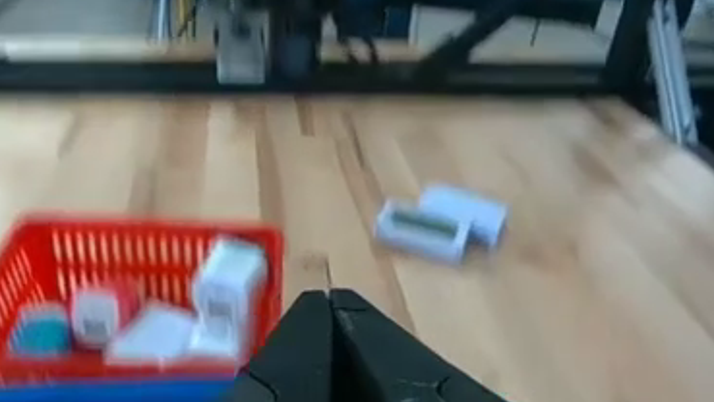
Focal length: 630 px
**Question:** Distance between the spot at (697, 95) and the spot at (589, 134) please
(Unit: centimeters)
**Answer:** 17.6 centimeters

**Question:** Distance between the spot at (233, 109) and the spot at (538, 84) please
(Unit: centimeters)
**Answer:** 33.2 centimeters

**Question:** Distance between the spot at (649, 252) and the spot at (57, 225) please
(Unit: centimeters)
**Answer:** 40.2 centimeters

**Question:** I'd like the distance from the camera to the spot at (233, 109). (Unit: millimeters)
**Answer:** 620 millimeters

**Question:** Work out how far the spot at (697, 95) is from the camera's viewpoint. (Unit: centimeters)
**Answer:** 73.4 centimeters

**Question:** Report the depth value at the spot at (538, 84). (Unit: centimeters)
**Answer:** 71.0 centimeters

